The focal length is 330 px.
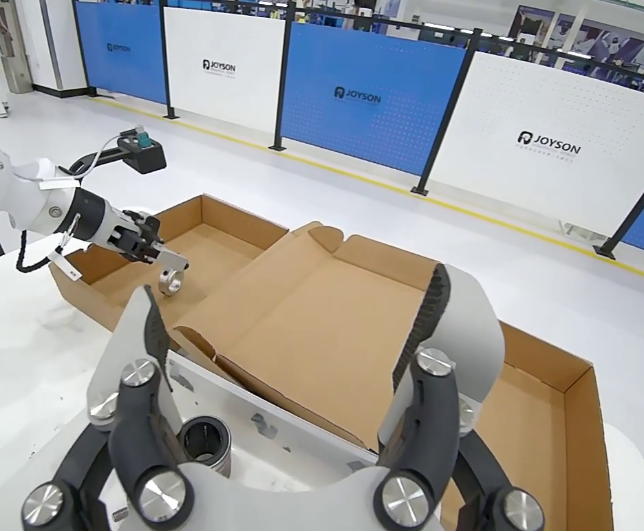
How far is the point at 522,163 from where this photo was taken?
8.530ft

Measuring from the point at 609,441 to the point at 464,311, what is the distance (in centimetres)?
55.5

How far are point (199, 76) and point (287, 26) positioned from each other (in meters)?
1.069

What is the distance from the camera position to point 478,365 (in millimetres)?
87

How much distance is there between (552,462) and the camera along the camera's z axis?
41.4 cm

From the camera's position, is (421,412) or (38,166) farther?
(38,166)

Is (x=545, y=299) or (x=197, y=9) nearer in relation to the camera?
(x=545, y=299)

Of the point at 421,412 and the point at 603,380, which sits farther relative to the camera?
the point at 603,380

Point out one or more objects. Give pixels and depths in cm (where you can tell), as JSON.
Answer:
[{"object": "black cylinder", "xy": [205, 444], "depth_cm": 30.3}, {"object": "ring", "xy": [173, 278]}]

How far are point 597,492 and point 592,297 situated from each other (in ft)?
7.188

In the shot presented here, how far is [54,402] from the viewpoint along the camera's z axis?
0.349 metres

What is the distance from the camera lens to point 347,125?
292.5 centimetres

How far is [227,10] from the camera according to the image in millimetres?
3082

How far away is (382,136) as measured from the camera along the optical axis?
2869 millimetres

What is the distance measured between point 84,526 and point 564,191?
321.0 centimetres

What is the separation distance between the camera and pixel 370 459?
28.1 centimetres

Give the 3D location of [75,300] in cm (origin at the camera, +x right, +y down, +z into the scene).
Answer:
(-34.5, 4.9, 43.4)

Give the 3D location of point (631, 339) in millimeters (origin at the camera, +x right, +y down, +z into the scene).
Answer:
(1685, 404, 1809)
